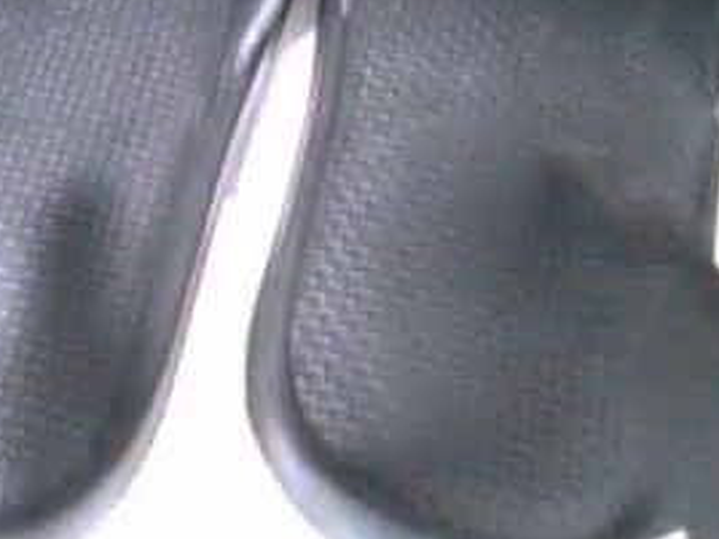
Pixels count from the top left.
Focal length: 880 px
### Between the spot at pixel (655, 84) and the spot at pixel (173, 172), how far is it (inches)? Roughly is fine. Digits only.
4

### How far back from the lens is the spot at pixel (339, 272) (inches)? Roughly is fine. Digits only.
6

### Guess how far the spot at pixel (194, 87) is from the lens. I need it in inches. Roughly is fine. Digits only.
7

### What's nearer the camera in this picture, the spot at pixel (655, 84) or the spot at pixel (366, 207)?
spot at pixel (366, 207)

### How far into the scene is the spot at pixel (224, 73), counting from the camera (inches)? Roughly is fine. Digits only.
7

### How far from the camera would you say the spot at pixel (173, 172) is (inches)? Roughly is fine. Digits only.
7

